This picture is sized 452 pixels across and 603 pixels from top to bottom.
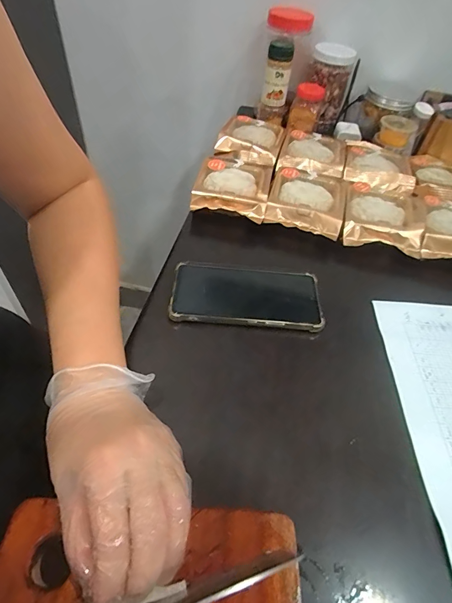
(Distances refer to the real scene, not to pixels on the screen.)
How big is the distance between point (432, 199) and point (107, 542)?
1.764 ft

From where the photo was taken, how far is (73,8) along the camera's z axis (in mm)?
689

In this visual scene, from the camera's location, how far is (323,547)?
0.250m

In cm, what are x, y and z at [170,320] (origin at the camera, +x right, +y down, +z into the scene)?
(-5.7, 2.0, 36.8)

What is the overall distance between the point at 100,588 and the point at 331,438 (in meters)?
0.195

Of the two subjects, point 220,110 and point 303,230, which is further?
point 220,110

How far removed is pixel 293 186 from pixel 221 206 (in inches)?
4.18

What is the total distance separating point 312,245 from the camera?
1.494ft

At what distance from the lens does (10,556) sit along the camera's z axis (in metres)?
0.215

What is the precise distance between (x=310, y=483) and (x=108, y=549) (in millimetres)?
157

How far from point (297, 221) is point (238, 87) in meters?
0.397

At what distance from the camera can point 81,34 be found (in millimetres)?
720

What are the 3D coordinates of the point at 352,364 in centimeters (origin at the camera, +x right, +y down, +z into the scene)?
(12.5, 6.2, 35.1)

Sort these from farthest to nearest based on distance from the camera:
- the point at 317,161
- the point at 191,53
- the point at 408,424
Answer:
the point at 191,53 > the point at 317,161 > the point at 408,424

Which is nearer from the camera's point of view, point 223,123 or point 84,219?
point 84,219

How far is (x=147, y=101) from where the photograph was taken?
784 mm

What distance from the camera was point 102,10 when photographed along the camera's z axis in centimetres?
68.2

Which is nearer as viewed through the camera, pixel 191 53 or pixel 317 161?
pixel 317 161

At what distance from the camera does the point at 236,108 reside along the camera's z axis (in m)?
0.719

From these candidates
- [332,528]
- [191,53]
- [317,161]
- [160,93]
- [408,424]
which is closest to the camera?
[332,528]

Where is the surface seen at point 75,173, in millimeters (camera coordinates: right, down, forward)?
(-136, -115, 323)

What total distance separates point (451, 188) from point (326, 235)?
21.2 cm

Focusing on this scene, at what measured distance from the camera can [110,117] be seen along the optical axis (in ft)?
2.692
